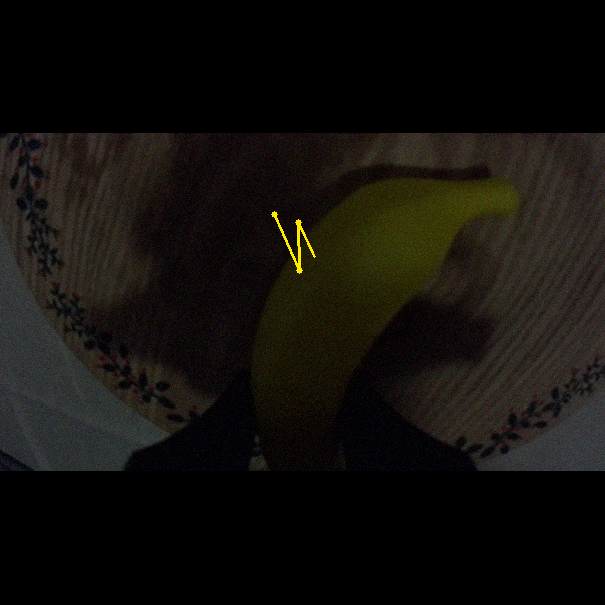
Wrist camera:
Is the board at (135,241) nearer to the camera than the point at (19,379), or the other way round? The board at (135,241)
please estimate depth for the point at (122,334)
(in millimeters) 132 mm
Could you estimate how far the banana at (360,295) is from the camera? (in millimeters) 89 mm
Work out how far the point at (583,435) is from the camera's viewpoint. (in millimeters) 159 mm
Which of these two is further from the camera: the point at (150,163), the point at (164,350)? The point at (164,350)
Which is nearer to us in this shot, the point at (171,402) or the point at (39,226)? The point at (39,226)
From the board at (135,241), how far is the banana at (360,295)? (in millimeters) 84 mm
